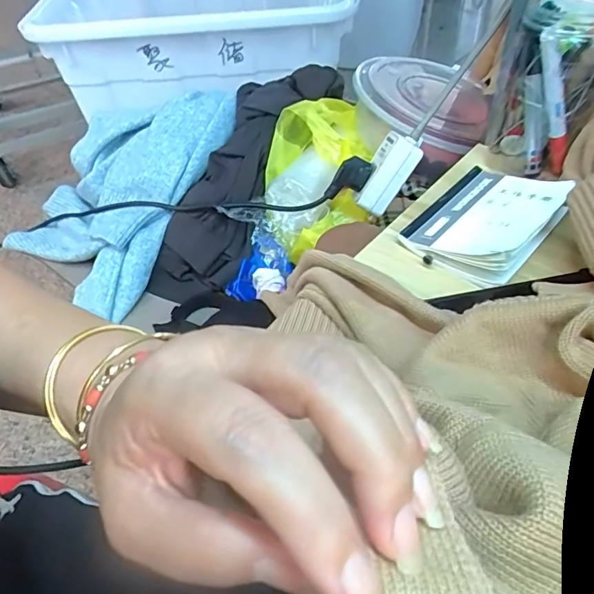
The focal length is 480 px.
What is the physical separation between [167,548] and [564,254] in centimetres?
41.0

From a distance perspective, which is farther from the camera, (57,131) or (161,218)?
(57,131)

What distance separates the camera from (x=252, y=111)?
25.92 inches

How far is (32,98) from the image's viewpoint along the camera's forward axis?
2023 mm

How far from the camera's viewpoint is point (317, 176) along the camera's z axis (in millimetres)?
577

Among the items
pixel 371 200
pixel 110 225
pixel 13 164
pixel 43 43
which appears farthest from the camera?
pixel 13 164

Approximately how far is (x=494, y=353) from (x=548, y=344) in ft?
0.10

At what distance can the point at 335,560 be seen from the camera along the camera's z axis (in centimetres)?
10.2

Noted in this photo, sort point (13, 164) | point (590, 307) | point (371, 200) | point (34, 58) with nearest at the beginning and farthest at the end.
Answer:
point (590, 307) → point (371, 200) → point (13, 164) → point (34, 58)

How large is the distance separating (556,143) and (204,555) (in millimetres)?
486

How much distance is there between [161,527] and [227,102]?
64.7 cm

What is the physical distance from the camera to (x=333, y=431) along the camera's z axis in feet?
0.38

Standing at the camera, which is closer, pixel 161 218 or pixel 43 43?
pixel 161 218

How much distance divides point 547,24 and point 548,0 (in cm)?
2.8

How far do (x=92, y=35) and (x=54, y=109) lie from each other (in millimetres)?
1027

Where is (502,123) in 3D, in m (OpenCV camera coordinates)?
(0.212, -0.178, 0.492)

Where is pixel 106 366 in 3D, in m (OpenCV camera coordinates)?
(-0.077, 0.028, 0.194)

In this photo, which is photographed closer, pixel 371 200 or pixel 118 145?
pixel 371 200

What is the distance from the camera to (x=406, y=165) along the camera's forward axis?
20.41 inches

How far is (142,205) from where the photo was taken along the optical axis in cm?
64.4

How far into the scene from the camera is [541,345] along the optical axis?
296 mm

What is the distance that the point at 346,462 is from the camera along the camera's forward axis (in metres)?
0.12

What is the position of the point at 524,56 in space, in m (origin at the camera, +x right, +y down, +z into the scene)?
(0.205, -0.217, 0.430)
